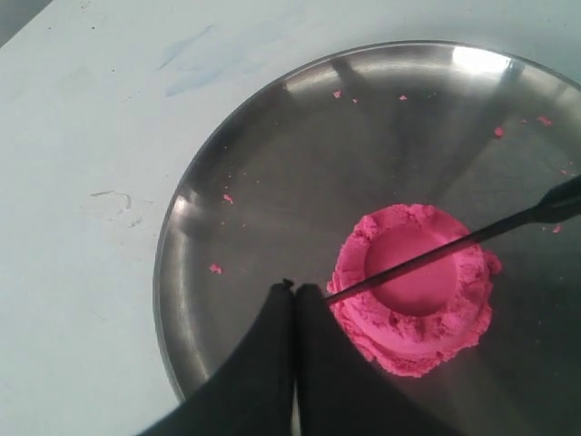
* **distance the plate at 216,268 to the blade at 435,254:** 12.4 centimeters
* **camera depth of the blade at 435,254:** 19.7 centimeters
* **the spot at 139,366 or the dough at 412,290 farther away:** the spot at 139,366
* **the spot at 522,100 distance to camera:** 25.8 centimeters
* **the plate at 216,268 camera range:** 25.8 centimeters
